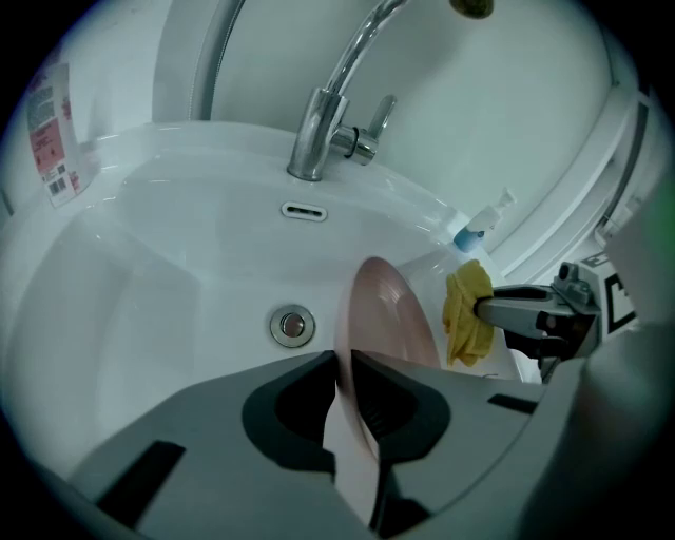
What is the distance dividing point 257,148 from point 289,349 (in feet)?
0.91

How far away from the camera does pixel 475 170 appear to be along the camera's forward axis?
0.40 metres

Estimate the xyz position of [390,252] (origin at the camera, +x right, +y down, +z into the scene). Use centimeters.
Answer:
(8.6, -3.3, 26.4)

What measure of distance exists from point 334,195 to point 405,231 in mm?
128

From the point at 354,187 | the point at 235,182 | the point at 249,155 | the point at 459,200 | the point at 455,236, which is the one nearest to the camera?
the point at 235,182

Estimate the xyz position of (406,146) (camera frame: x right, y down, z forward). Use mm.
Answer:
(173, -330, 337)

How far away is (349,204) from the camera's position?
19.3 cm

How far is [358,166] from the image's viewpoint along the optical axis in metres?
0.23

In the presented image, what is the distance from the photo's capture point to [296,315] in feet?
0.73

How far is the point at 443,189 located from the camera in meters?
0.45

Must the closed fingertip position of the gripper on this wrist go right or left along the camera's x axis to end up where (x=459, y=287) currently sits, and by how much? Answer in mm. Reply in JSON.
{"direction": "right", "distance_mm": 121}

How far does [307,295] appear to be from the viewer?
0.24 meters

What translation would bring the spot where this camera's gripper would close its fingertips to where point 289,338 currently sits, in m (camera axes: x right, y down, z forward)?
(-0.077, 0.037, 0.092)

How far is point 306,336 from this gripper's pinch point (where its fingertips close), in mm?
123

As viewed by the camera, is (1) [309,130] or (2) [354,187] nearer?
(1) [309,130]

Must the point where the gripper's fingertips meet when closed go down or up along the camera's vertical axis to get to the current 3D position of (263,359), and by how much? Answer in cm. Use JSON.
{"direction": "down", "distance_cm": 5.7}

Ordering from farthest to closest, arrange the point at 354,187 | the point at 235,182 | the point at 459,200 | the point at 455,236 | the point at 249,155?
1. the point at 459,200
2. the point at 455,236
3. the point at 354,187
4. the point at 249,155
5. the point at 235,182

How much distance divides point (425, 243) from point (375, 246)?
105mm

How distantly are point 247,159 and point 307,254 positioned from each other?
152 millimetres

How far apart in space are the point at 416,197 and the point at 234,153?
326 millimetres

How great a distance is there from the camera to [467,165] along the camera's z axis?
38.6cm

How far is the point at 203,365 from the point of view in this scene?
0.14m

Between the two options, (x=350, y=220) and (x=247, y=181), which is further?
(x=350, y=220)

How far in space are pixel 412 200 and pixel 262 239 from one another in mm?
291

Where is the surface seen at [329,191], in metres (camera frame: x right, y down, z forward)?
(-0.014, -0.103, 0.190)

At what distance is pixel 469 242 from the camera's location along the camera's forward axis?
11.68 inches

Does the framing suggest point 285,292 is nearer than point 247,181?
No
